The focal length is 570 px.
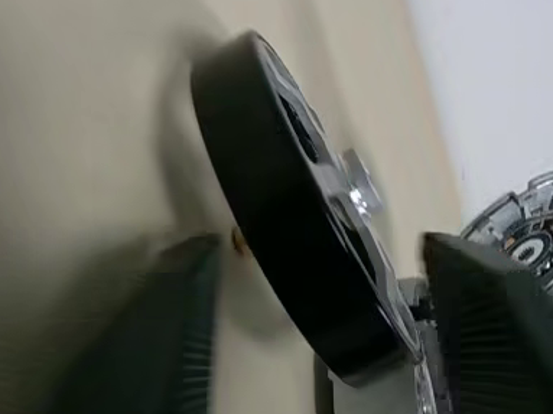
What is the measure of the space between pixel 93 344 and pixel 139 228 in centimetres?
2.3

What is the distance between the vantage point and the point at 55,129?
0.274 feet

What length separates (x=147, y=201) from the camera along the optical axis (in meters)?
0.102

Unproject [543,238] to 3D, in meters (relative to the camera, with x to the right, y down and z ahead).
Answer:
(0.109, 0.013, 0.233)

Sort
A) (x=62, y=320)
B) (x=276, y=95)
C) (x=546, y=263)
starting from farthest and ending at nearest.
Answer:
1. (x=546, y=263)
2. (x=276, y=95)
3. (x=62, y=320)

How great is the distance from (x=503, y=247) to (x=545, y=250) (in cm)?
2.6

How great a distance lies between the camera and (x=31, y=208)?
77 millimetres

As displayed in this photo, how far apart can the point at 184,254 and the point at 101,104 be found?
29mm

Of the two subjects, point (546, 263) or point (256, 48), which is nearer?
point (256, 48)

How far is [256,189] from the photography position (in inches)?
3.71

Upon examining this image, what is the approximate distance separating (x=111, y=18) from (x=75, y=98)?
0.071 feet

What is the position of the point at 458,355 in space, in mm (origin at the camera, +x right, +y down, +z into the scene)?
(29, 24, 92)

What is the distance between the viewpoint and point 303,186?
0.092 m

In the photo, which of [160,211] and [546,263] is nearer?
[160,211]

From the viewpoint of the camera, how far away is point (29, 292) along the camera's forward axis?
2.90 inches

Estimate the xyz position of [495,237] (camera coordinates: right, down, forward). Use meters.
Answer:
(0.083, 0.012, 0.215)

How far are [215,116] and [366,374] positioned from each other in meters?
0.055

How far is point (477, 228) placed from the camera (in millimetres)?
207

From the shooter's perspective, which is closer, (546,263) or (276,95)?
(276,95)

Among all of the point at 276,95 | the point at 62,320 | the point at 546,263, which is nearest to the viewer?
the point at 62,320

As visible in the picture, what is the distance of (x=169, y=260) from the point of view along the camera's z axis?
0.097 meters

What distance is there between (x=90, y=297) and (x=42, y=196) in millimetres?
16

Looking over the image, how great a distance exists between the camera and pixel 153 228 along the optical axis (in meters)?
0.102
